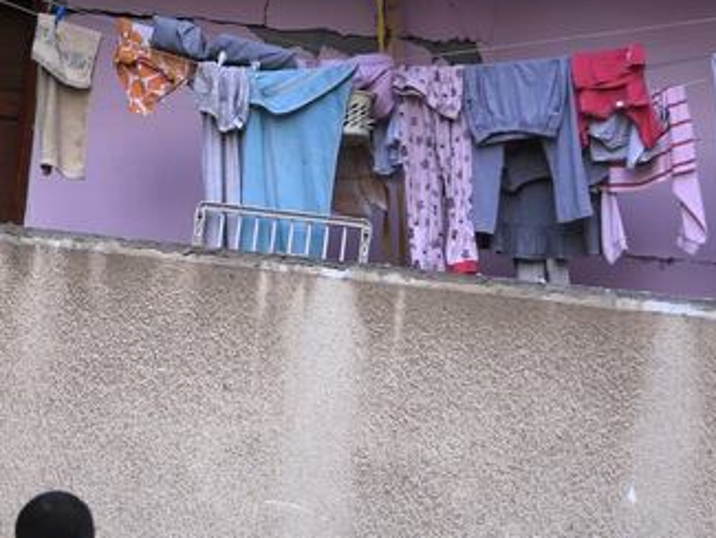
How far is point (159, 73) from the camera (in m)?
5.863
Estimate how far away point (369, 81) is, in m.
5.773
